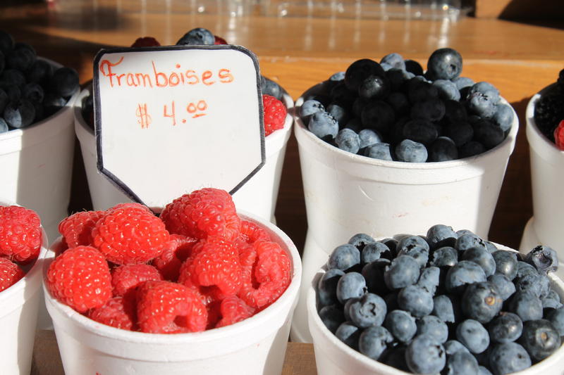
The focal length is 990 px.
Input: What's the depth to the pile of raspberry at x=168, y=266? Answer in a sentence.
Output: Relative to the camera, the pile of raspberry at x=168, y=266 sits at a depth of 40.1 centimetres.
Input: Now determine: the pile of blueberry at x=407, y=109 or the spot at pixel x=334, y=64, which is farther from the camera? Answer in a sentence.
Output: As for the pile of blueberry at x=407, y=109 and the spot at pixel x=334, y=64, the farther away is the spot at pixel x=334, y=64.
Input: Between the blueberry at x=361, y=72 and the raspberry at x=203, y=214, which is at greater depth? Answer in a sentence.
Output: Of the two, the blueberry at x=361, y=72 and the raspberry at x=203, y=214, the farther is the blueberry.
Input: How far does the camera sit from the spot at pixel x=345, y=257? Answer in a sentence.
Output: The camera sees the spot at pixel x=345, y=257 at a depth of 40.3 centimetres.
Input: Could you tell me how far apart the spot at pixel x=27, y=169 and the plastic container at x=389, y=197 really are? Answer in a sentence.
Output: Taking depth into account, the spot at pixel x=27, y=169 and the plastic container at x=389, y=197 are 18.2 centimetres apart.
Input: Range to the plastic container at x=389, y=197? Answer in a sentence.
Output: The camera depth at the plastic container at x=389, y=197 is 47.9 centimetres.
